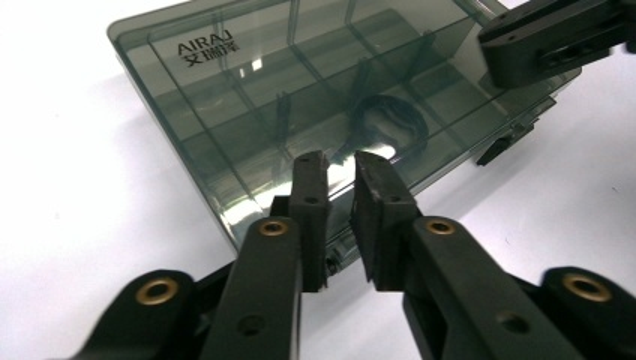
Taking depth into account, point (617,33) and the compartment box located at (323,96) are 0.116 m apart.
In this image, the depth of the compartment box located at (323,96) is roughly 0.167 m.
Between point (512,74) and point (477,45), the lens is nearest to point (512,74).
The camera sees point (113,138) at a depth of 0.168 m.
